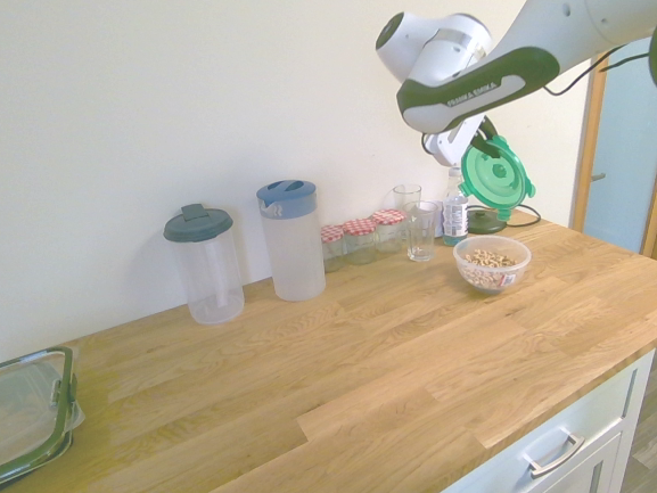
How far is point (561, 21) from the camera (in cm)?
45.6
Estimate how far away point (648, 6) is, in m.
0.395
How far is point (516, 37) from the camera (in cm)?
49.3
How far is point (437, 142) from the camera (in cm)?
79.7
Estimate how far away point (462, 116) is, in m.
0.612
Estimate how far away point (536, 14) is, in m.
0.472
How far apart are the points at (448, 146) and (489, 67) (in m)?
0.290
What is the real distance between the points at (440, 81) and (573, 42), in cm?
18.5
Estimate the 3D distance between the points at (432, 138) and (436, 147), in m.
0.018
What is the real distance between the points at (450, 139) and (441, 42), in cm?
20.5
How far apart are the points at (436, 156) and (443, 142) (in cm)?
3.2
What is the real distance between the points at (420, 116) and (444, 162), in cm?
20.1
